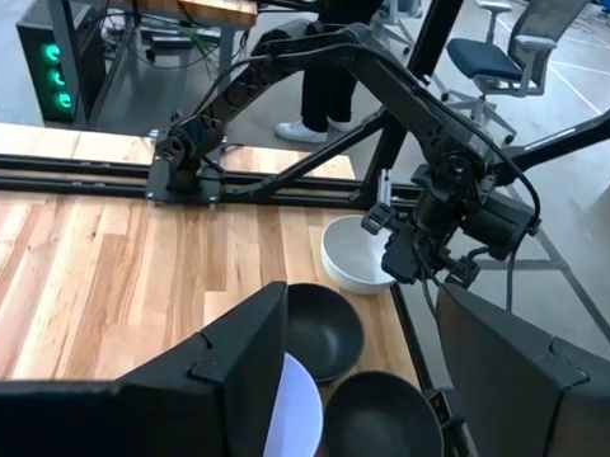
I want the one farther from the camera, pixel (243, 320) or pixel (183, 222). pixel (183, 222)
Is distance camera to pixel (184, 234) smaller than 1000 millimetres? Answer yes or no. yes
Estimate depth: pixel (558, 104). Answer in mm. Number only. 3631
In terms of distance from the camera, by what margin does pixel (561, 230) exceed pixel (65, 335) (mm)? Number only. 1863
